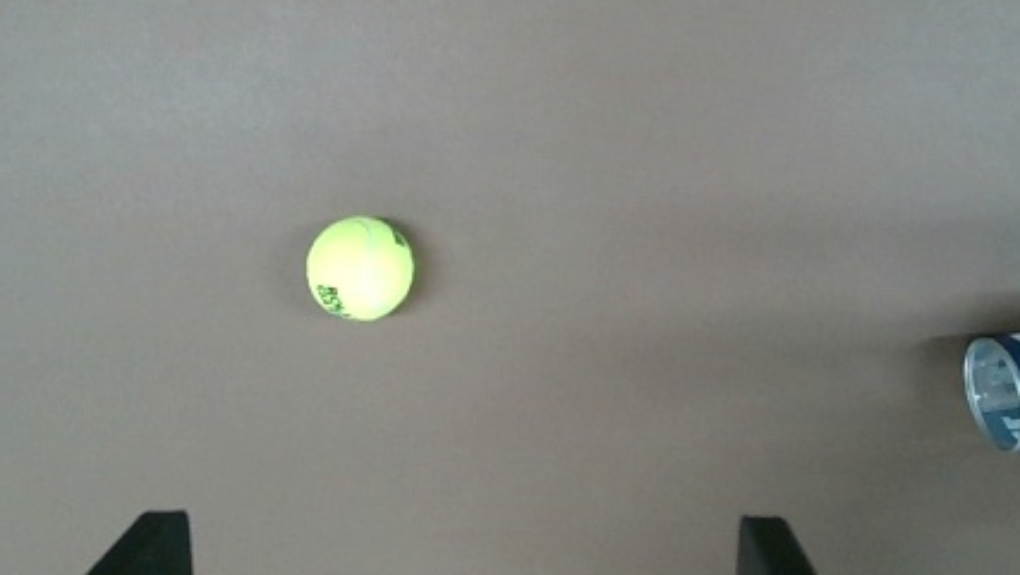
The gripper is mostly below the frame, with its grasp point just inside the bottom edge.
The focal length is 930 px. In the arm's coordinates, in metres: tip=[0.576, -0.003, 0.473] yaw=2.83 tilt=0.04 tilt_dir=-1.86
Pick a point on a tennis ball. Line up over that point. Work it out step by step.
Tennis ball: pixel (357, 257)
Going straight down, the gripper lands at: (509, 275)
Gap right in the picture ≈ -0.094 m
Gap up in the picture ≈ 0.020 m
Picture right, in the arm's axes = (cos(yaw), sin(yaw)) = (cos(2.83), sin(2.83)) = (-0.952, 0.307)
Picture up, in the arm's axes = (-sin(yaw), cos(yaw)) = (-0.307, -0.952)
Move = gap right × picture right + gap up × picture up = -0.094 × (-0.952, 0.307) + 0.020 × (-0.307, -0.952) = (0.083, -0.048) m
Goal = tip + move = (0.576, -0.003) + (0.083, -0.048) = (0.659, -0.051) m
Length of the move = √(0.083² + (-0.048)²) = 0.096 m
Lined up already (within 0.02 m)? 0.096 ≥ 0.02, so no
